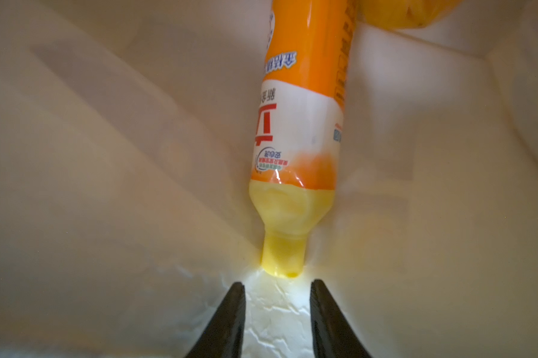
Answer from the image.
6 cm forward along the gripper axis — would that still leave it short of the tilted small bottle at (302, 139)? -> No.
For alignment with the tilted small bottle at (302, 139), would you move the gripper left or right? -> right
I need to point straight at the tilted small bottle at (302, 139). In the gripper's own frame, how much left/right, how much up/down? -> Right: 1.2 cm, up: 5.8 cm.
